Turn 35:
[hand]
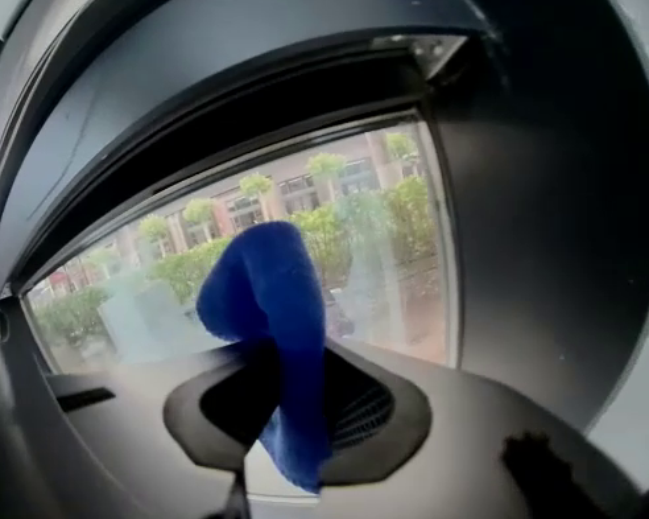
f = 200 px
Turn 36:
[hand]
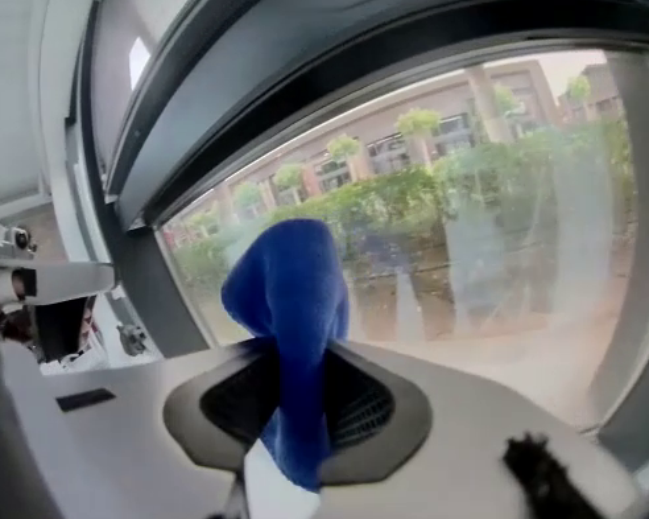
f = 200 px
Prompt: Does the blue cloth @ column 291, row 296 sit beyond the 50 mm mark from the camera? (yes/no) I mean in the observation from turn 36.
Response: yes

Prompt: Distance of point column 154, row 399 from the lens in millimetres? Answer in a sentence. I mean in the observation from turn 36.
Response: Point column 154, row 399 has a depth from the camera of 42 mm.

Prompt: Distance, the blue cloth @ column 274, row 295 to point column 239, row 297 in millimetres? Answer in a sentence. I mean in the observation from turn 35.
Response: A string stretched from the blue cloth @ column 274, row 295 to point column 239, row 297 would measure 25 mm.

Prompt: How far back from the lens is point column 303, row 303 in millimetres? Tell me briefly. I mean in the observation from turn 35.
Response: The scene depth at point column 303, row 303 is 94 mm.

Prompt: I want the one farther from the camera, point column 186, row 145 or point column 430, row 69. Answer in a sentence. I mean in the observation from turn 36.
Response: Comparing point column 430, row 69 and point column 186, row 145, the more distant object is point column 186, row 145.

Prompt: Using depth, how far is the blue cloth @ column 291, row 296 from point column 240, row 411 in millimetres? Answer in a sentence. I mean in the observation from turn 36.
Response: In the real scene, the blue cloth @ column 291, row 296 and point column 240, row 411 are separated by 55 mm, point to point.

